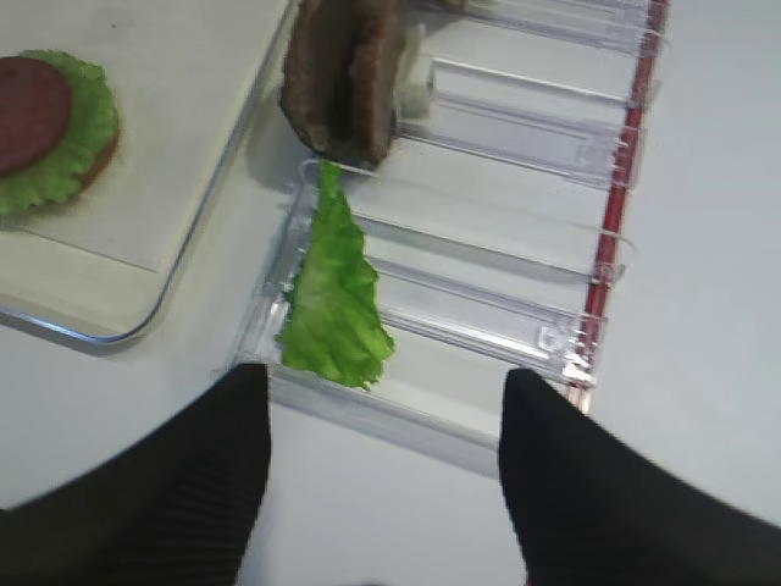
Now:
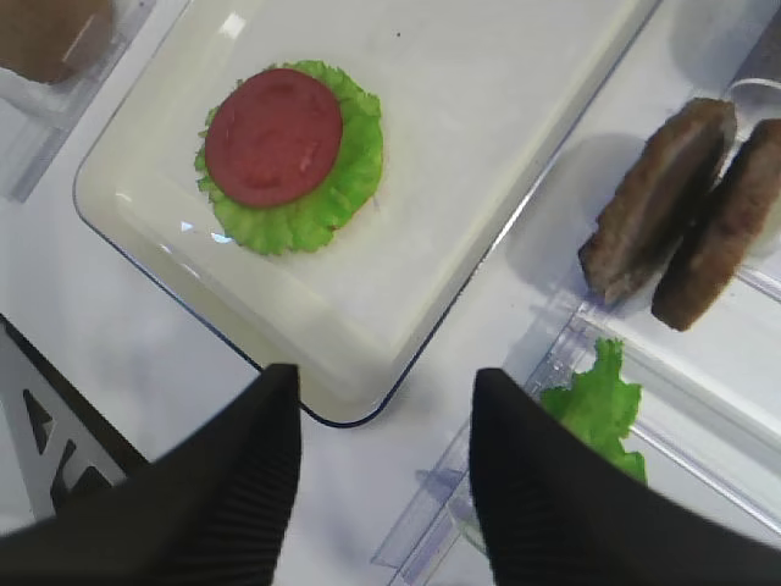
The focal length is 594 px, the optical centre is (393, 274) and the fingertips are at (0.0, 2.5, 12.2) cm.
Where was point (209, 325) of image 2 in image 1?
out of view
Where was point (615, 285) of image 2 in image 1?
[316, 129]
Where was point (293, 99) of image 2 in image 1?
[17, 79]
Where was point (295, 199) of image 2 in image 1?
[35, 161]
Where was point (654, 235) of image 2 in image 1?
[337, 88]
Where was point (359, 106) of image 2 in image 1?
[84, 76]
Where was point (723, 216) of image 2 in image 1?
[361, 35]
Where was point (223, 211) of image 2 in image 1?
out of view
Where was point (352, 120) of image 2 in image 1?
[78, 87]
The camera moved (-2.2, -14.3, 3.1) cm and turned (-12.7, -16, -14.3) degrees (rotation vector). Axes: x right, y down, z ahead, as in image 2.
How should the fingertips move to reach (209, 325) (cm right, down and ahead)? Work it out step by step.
In image 1: out of view, so can't triangulate
Estimated depth ~ 33.7 cm
Right of the camera = (x - centre x) * depth / focal length = (209 - 393) * 33.7 / 594 = -10.4 cm
Down from the camera = (y - centre y) * depth / focal length = (325 - 274) * 33.7 / 594 = 2.9 cm
From the fingertips = (right, down, depth) - fingertips = (-10.4, 2.9, 33.7) - (0.0, 2.5, 12.2) = (-10.4, 0.4, 21.5) cm
Between the fingers? no
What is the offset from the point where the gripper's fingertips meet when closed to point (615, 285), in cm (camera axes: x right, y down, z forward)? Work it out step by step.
In image 1: (316, 129)
Lens distortion: small
Corrected for the turn = (316, 129) rotated by (12.7, 16, 14.3) degrees = (543, -18)
Parallax in y = -18 - 285 = -303 px
Pixels from centre = -18 - 274 = -292 px
Depth = (focal length * move down - pixels from centre * move ahead) / parallax = (594 * (-14.3) - (-292) * 3.1) / (-303) = (-8494.2 - (-905.2)) / (-303) = -7589 / (-303) = 25.0 cm
Right of the camera = (x - centre x) * depth / focal length = (615 - 393) * 25.0 / 594 = 9.3 cm
Down from the camera = (y - centre y) * depth / focal length = (285 - 274) * 25.0 / 594 = 0.5 cm
From the fingertips = (right, down, depth) - fingertips = (9.3, 0.5, 25.0) - (0.0, 2.5, 12.2) = (9.3, -2.0, 12.8) cm
Between the fingers? no
